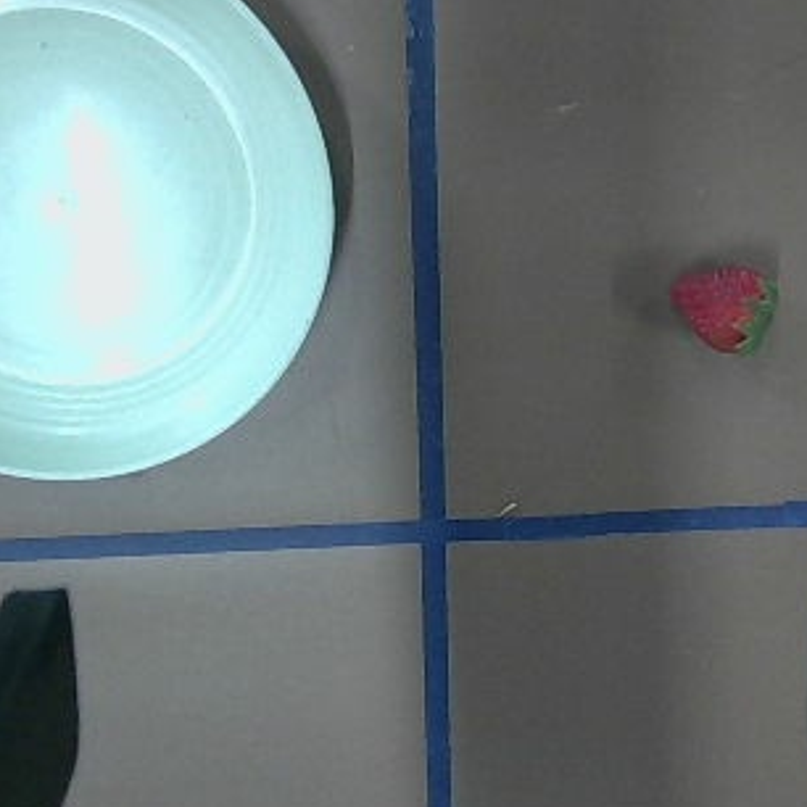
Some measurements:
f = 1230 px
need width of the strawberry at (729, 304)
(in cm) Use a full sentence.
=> For the strawberry at (729, 304), the width is 3.7 cm.
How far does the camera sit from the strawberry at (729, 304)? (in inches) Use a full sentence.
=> The strawberry at (729, 304) is at a depth of 17.0 in.
